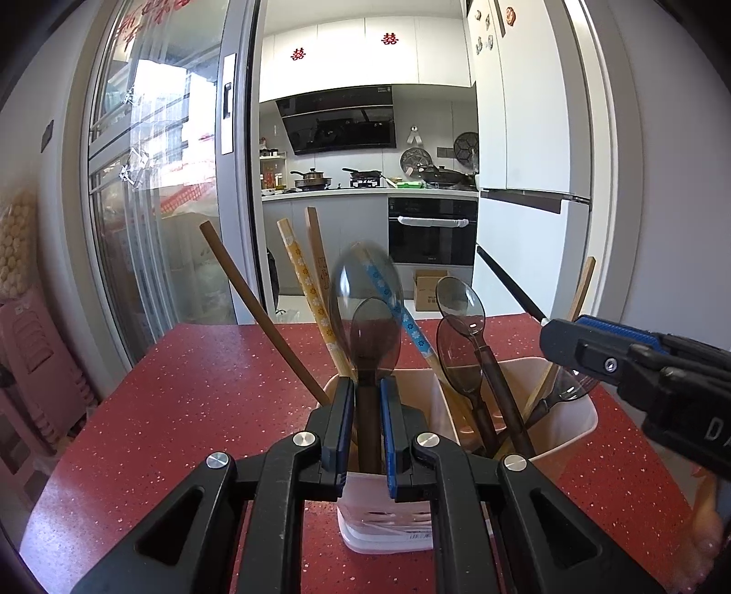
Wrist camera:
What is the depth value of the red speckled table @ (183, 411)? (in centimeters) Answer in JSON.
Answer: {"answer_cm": 29.3}
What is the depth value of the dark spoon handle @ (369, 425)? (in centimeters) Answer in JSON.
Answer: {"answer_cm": 11.3}
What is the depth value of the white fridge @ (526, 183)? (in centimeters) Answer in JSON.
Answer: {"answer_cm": 63.9}
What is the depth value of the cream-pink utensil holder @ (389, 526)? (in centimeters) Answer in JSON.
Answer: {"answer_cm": 13.4}
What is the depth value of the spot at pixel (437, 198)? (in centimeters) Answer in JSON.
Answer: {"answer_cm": 167.0}
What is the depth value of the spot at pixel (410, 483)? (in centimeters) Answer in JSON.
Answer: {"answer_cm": 6.8}
